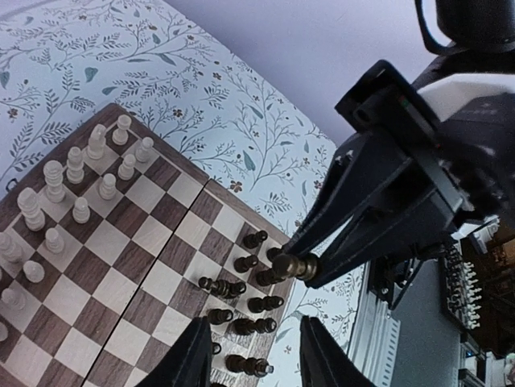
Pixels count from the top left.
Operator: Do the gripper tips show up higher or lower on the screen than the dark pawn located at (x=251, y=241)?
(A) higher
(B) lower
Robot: B
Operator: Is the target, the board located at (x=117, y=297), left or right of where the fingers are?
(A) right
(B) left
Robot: B
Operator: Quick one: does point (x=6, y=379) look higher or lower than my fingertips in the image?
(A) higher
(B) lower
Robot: B
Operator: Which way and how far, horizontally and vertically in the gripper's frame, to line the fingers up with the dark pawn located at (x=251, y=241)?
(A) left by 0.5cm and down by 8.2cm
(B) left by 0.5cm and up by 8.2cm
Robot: A
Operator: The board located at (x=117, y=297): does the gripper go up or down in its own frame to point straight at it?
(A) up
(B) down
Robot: B
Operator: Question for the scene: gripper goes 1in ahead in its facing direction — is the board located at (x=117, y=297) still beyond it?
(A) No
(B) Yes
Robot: B
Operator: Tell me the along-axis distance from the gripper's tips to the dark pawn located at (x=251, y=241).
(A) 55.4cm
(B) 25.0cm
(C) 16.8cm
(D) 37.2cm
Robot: C
